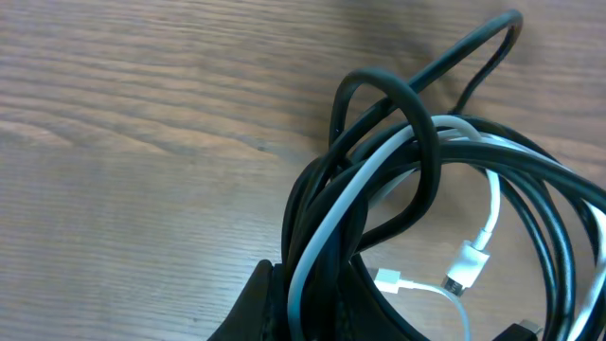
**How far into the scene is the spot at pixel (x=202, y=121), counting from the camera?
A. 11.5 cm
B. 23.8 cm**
B

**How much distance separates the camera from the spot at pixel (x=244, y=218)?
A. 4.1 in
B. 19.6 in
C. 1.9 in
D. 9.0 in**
D

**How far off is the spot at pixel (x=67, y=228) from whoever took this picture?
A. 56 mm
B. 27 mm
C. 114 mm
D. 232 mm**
D

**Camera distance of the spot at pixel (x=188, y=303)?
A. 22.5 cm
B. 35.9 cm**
A

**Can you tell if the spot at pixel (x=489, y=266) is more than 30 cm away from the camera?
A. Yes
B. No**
B

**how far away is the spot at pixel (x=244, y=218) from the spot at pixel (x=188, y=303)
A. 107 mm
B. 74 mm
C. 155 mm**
B

